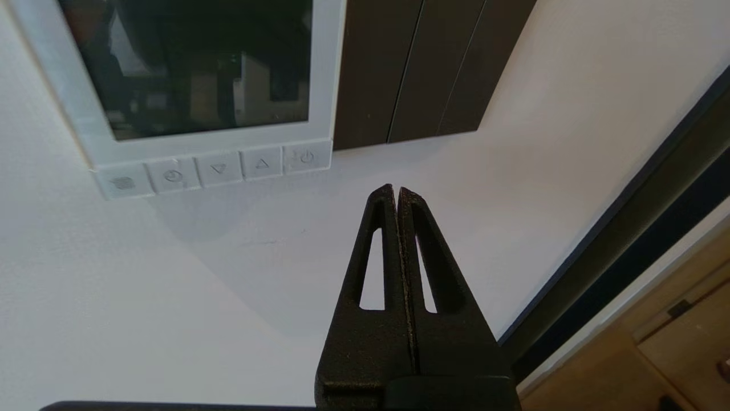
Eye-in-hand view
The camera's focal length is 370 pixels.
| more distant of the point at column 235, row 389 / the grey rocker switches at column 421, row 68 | the point at column 235, row 389 |
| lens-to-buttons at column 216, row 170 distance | 13.9 centimetres |
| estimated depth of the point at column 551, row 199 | 31.3 centimetres |
